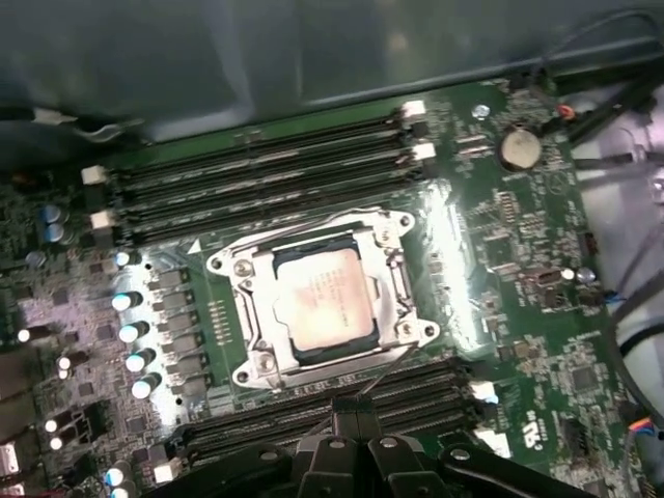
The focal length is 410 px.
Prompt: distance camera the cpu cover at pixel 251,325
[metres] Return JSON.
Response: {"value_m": 0.195}

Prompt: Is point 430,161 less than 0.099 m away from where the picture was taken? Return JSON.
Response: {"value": false}

